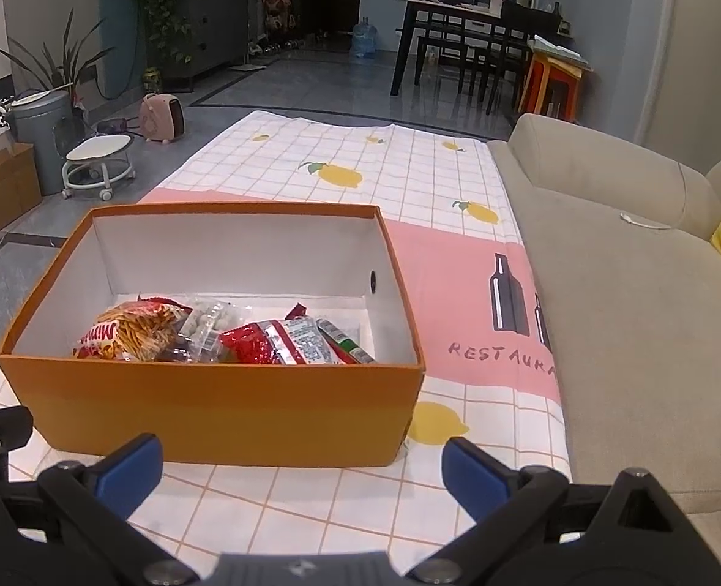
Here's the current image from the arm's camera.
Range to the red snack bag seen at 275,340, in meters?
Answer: ~0.361 m
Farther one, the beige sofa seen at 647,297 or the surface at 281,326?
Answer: the beige sofa seen at 647,297
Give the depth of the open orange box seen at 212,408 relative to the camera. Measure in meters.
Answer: ~0.277 m
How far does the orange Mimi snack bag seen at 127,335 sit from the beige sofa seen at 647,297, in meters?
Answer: ~0.672 m
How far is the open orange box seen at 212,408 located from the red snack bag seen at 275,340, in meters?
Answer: ~0.095 m
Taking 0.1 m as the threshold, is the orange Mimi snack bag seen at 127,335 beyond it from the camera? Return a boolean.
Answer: true
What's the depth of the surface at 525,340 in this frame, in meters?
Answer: ~0.476 m
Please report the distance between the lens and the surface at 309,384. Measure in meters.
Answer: ~0.272 m
